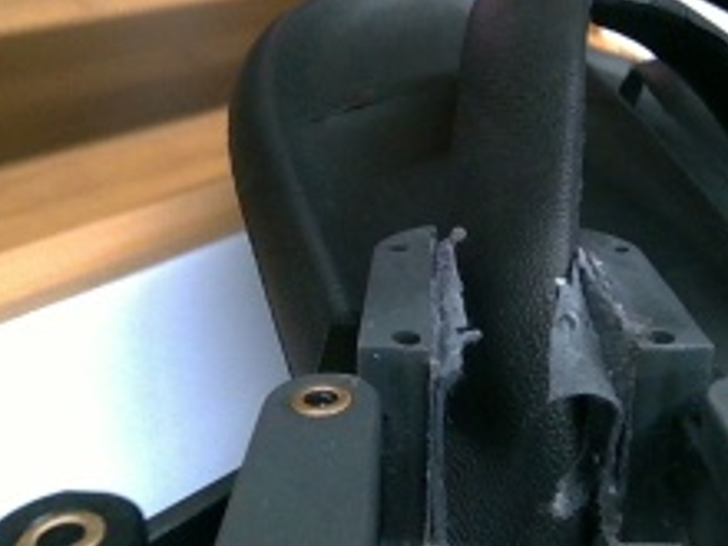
(1) Depth of the spot at [541, 398] from the viewer (mm)? A rough figure will do.
Solution: 88
(2) Where along the depth axis is the spot at [4, 289], counting from the camera (mm)? A rough figure will do.
Solution: 229
(3) Okay, the spot at [256, 342] versus the spot at [362, 408]: which one's closer to the camera?
Solution: spot at [362, 408]
(4) Say the depth of the spot at [405, 418]. I need it in mm. A rough figure will do.
Solution: 80
(5) The spot at [603, 378] — depth (mm)? A rough figure will do.
Solution: 83
(6) How far is the spot at [124, 14] from me, looking through this camera (mm)? A rough figure will do.
Solution: 362
